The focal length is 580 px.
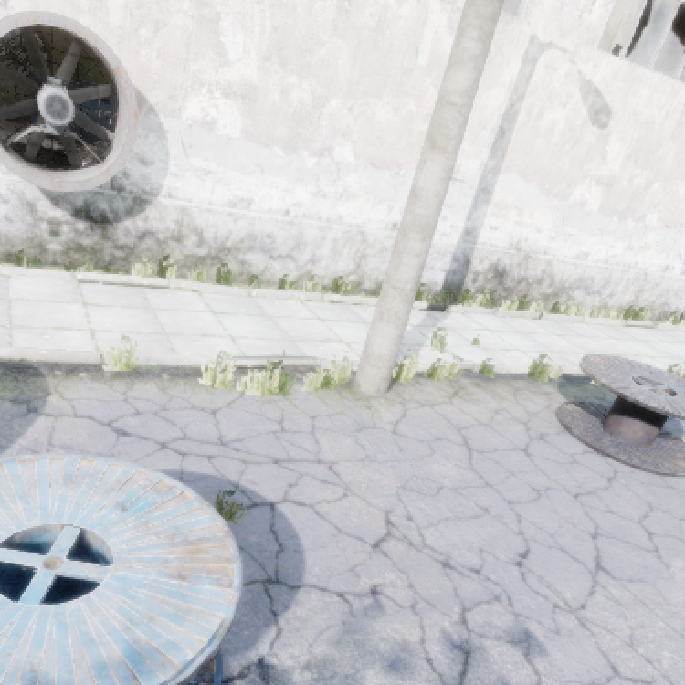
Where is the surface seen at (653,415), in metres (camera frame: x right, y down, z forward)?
(4.37, 1.10, 8.48)

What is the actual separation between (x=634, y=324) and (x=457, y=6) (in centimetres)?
926

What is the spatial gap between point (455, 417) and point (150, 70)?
703 centimetres

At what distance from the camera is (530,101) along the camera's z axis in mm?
12984

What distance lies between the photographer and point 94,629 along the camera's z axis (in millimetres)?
2610

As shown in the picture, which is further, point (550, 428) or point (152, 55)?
point (152, 55)

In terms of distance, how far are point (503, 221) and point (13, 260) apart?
10.0m

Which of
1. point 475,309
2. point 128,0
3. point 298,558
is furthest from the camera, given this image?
point 475,309

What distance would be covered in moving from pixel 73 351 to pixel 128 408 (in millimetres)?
1259

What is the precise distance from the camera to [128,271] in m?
10.6

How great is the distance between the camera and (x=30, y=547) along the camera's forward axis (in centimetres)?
318

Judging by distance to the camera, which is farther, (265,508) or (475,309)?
(475,309)

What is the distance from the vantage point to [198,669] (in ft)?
8.36

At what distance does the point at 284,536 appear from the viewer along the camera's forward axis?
492cm

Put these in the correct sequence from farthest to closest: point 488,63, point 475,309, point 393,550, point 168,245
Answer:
1. point 475,309
2. point 488,63
3. point 168,245
4. point 393,550

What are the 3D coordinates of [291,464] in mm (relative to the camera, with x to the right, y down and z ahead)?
(-548, 1319, 6030)

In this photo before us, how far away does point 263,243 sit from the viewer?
11.6 metres

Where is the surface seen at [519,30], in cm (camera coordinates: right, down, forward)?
(324, -565, 1224)

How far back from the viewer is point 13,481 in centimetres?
345

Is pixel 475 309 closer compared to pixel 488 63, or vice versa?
pixel 488 63

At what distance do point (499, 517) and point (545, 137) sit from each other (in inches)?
391

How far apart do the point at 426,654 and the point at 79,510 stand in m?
2.67

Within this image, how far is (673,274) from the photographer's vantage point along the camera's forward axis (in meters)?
17.4
